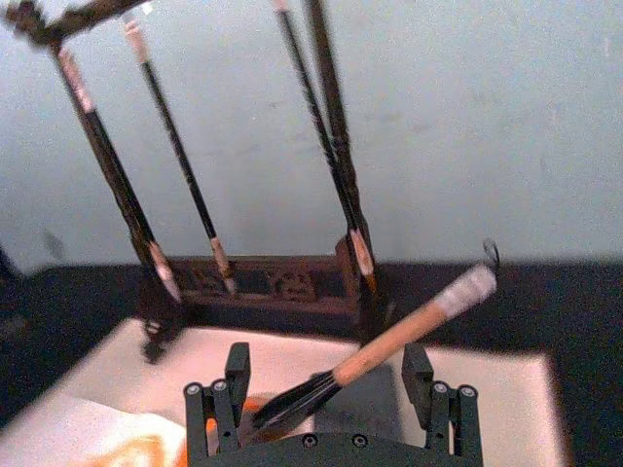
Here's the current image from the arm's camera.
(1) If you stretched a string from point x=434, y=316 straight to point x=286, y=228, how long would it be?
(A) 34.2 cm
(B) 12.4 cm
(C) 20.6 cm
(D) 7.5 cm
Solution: A
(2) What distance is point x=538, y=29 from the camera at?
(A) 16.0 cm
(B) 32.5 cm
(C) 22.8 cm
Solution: B
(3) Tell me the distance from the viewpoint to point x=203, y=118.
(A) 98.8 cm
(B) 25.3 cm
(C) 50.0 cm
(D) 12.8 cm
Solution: C
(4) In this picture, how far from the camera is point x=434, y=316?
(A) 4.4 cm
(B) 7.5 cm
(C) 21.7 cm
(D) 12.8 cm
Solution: C
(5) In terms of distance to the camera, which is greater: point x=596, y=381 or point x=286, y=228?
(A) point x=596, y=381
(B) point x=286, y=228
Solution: B
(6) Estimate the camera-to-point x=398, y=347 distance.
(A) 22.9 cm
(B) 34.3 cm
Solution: A
